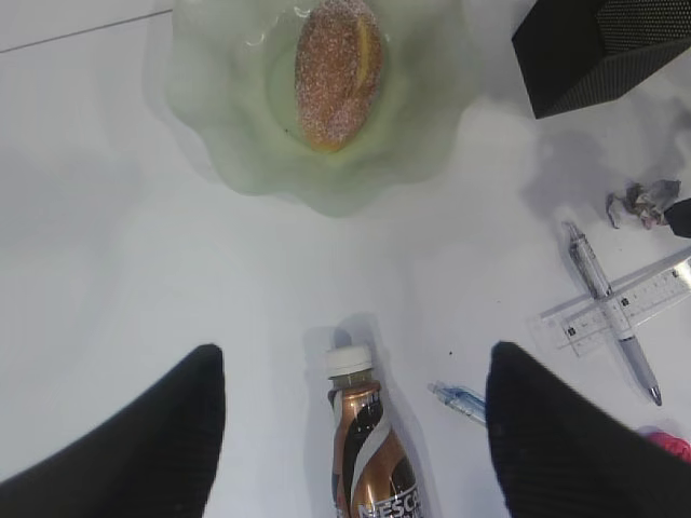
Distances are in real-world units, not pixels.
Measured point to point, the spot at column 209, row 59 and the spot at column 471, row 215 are 22.9 cm apart.
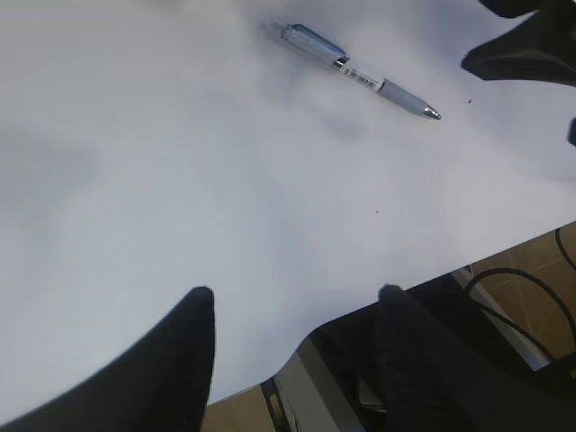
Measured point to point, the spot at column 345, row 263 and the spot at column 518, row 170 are 16.6 cm apart.
